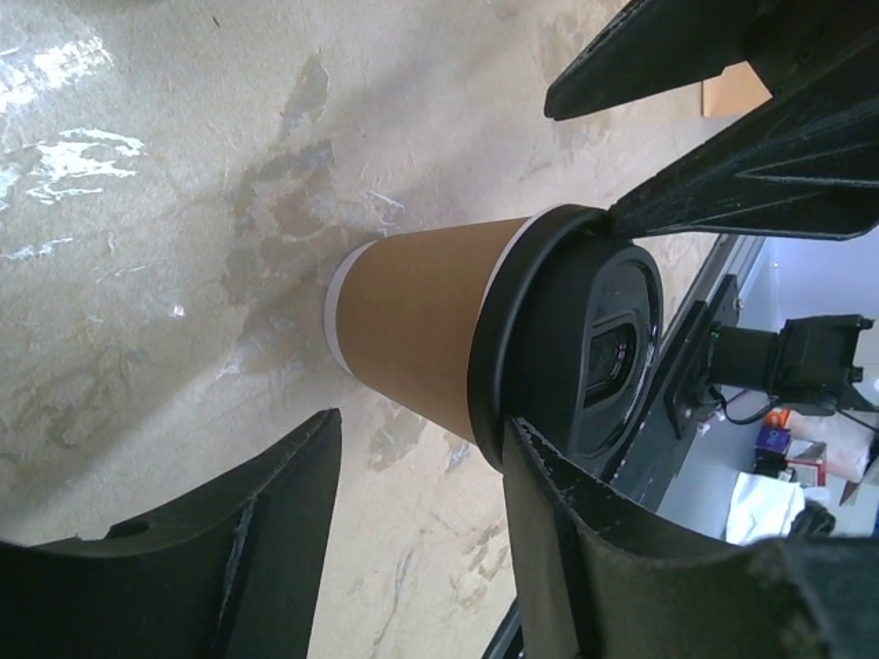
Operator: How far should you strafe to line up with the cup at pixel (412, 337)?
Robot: 3 millimeters to the left
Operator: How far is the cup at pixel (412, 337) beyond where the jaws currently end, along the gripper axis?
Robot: 30 millimeters
